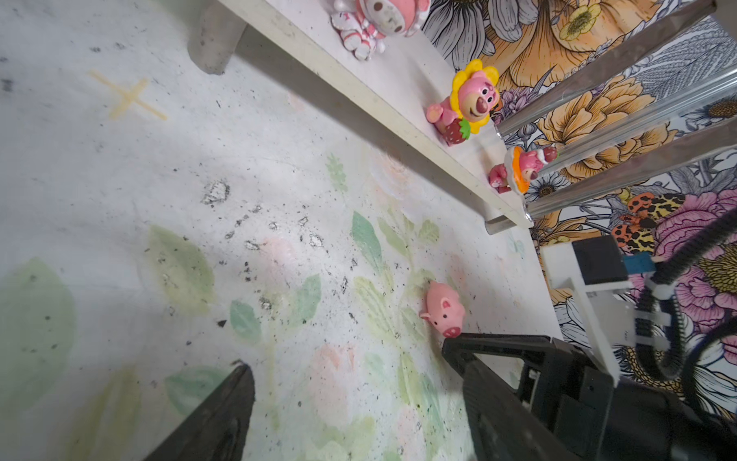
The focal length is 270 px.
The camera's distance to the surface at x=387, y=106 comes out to 205 mm.
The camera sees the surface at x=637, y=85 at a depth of 649 mm.
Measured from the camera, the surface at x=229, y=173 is 164 mm away.
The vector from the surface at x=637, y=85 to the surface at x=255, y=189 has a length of 895 mm.
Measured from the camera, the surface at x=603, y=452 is 177 mm away.
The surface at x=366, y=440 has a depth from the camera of 174 mm.
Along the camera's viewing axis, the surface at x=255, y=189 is 173 mm out.
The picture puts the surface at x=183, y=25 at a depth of 173 mm.
